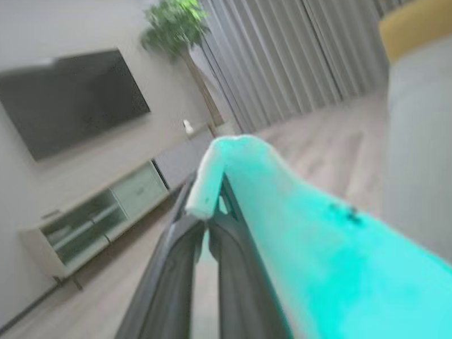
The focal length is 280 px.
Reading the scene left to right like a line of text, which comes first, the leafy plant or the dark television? the dark television
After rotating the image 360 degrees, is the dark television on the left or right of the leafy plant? left
